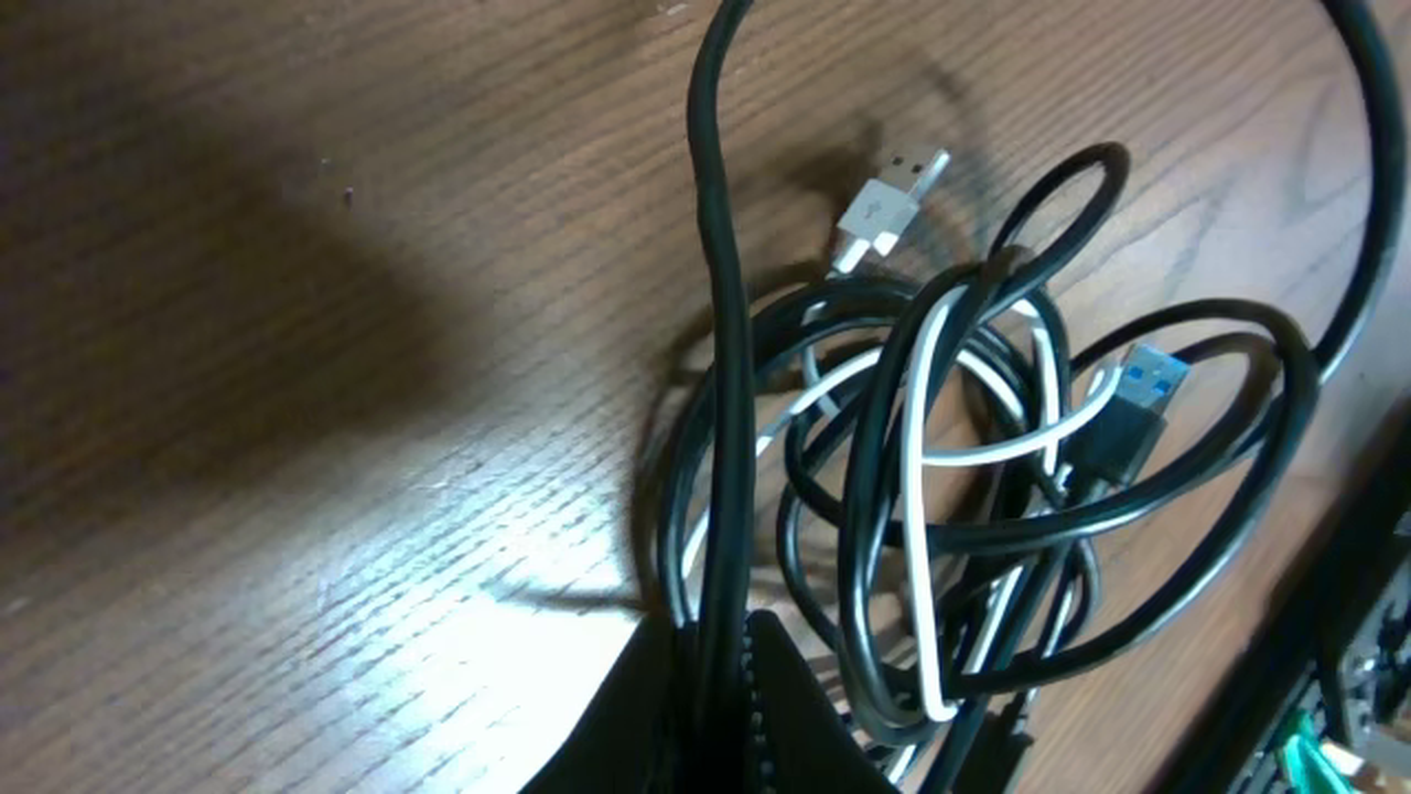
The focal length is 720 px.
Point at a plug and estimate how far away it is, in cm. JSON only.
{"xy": [885, 208], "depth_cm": 16.3}
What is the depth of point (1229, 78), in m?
0.25
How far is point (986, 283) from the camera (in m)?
0.12
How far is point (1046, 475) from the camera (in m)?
0.18
